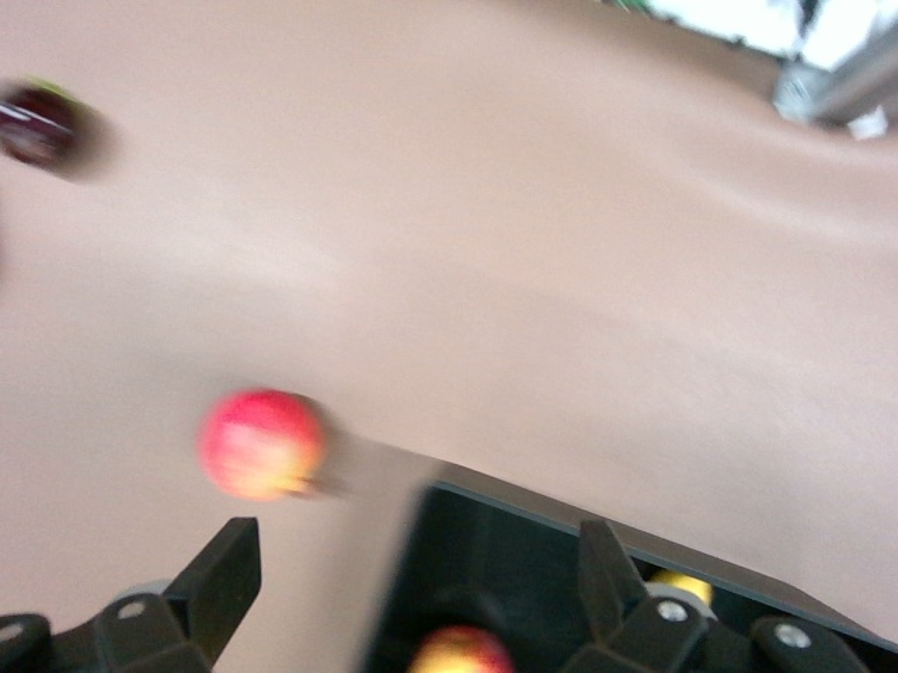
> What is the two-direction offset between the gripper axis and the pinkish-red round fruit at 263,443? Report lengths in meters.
left by 0.117 meters, down by 0.023 meters
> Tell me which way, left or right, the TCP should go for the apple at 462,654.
right
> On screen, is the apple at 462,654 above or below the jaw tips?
below
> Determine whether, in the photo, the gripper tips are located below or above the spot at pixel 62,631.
above
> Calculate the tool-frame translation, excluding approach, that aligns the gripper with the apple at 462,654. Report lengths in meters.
right by 0.016 meters, down by 0.169 meters
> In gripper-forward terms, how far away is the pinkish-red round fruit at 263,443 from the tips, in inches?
7.8 inches
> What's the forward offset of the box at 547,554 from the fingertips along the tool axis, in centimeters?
24.7 centimeters
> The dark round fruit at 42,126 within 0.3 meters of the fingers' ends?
no
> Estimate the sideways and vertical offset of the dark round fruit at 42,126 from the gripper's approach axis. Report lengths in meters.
left by 0.292 meters, up by 0.199 meters
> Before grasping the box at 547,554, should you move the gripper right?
yes
